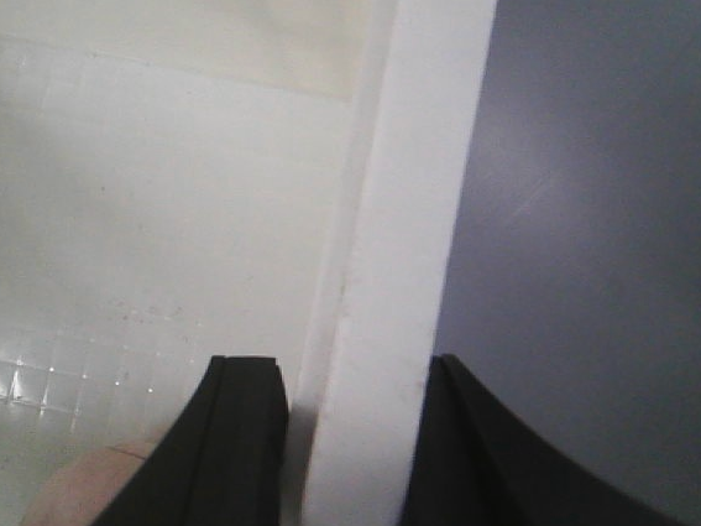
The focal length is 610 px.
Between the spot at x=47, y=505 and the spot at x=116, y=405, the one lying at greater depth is the spot at x=116, y=405.
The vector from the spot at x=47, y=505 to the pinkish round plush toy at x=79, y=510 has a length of 2.0 centimetres.
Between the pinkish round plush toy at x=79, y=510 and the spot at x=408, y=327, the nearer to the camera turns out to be the spot at x=408, y=327.
